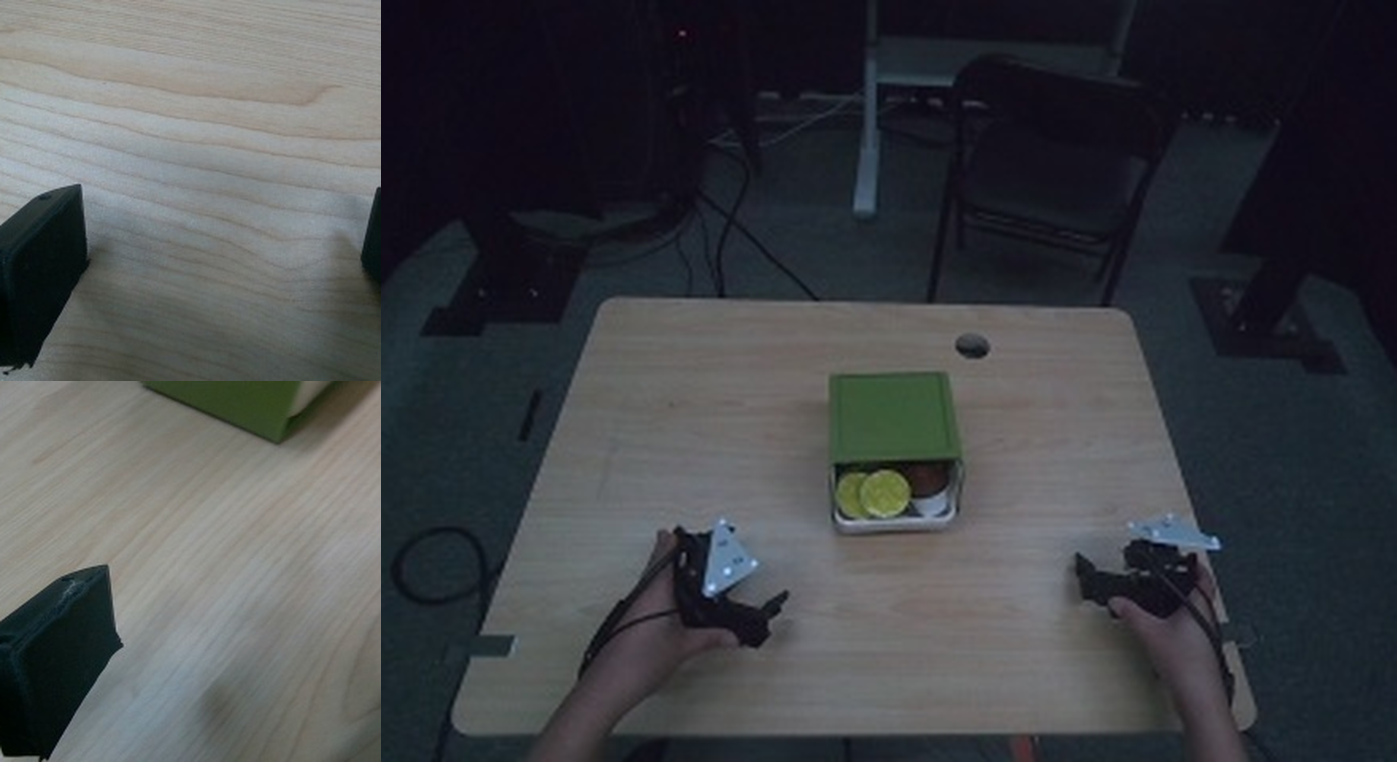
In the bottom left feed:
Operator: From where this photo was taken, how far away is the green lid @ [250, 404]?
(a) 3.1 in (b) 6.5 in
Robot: (b) 6.5 in
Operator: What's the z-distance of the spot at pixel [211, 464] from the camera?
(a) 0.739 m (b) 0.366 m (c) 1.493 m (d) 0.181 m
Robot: (d) 0.181 m
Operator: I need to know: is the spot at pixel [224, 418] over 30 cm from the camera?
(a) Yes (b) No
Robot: (b) No
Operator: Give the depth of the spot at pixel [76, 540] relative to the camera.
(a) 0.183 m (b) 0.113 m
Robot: (a) 0.183 m
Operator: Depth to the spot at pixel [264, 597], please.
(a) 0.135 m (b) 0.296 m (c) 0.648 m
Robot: (a) 0.135 m
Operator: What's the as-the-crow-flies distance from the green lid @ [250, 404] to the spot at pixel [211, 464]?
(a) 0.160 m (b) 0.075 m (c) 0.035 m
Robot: (c) 0.035 m
